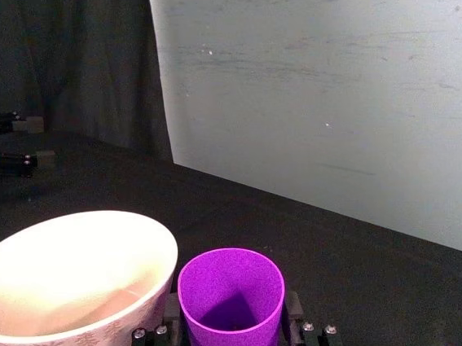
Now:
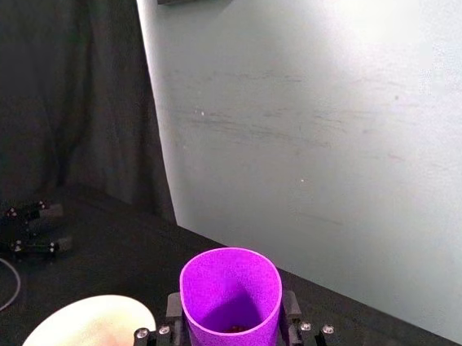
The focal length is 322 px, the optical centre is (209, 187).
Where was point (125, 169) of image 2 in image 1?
[120, 120]
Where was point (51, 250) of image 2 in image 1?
[26, 163]
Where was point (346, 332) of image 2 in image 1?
[421, 273]
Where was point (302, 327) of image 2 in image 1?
on the gripper
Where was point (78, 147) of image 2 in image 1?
[66, 89]
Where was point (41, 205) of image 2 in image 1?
[15, 116]
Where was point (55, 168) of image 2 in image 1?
[38, 112]
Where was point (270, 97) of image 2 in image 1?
[294, 24]
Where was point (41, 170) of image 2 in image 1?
[22, 112]
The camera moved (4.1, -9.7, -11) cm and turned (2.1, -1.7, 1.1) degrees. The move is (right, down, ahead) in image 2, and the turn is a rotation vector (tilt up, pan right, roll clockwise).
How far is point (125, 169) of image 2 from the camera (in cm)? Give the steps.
Match in image 1: (120, 120)
Lens distortion: small
Corrected for the turn = (120, 120) rotated by (-2.1, 1.7, -1.1) degrees = (130, 134)
Disparity in y = 134 - 169 = -35 px
Pixels from centre = 134 - 187 = -53 px
Depth = (focal length * move down - pixels from centre * move ahead) / disparity = (322 * (-9.7) - (-53) * (-11)) / (-35) = (-3123.4 - 583) / (-35) = -3706.4 / (-35) = 105.9 cm
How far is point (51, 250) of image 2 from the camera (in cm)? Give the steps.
Match in image 1: (26, 163)
Lens distortion: small
Corrected for the turn = (26, 163) rotated by (-2.1, 1.7, -1.1) degrees = (38, 178)
Disparity in y = 178 - 250 = -72 px
Pixels from centre = 178 - 187 = -9 px
Depth = (focal length * move down - pixels from centre * move ahead) / disparity = (322 * (-9.7) - (-9) * (-11)) / (-72) = (-3123.4 - 99) / (-72) = -3222.4 / (-72) = 44.8 cm
